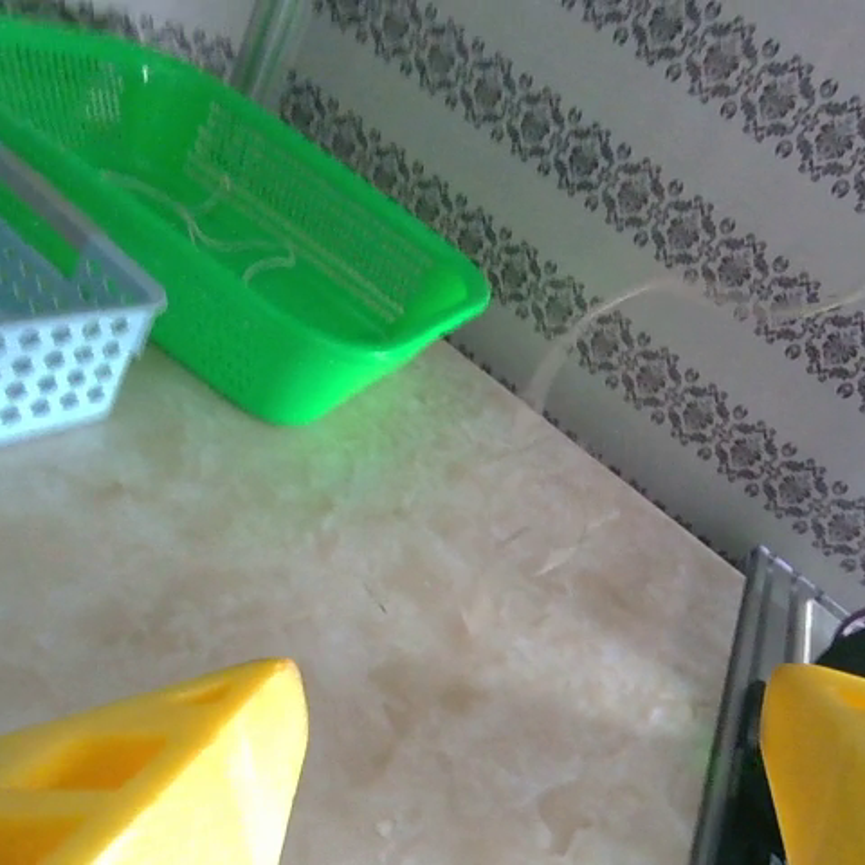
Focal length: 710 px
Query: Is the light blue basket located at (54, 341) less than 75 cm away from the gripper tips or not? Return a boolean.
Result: true
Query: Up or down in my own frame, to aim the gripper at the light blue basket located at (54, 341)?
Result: down
